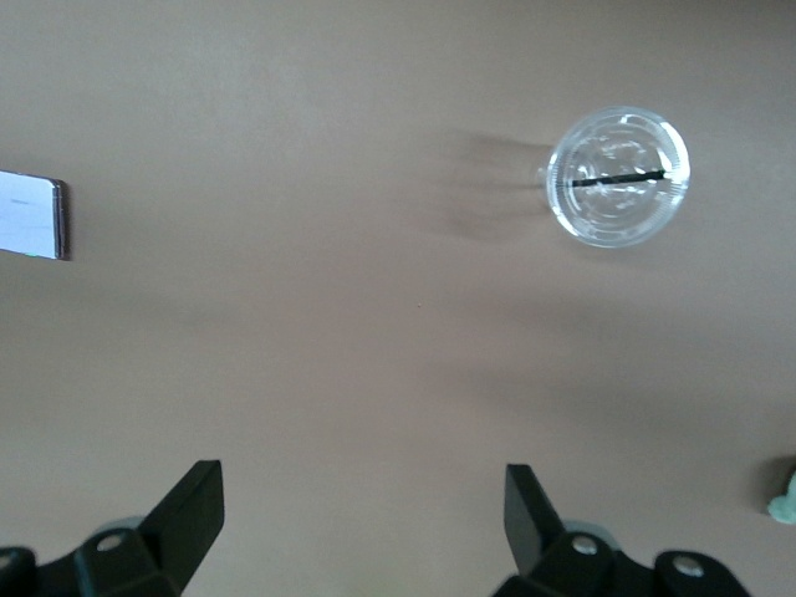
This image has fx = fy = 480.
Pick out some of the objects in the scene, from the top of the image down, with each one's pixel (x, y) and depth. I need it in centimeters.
- clear glass cup: [620, 175]; 34.0 cm
- smartphone: [32, 208]; 51.0 cm

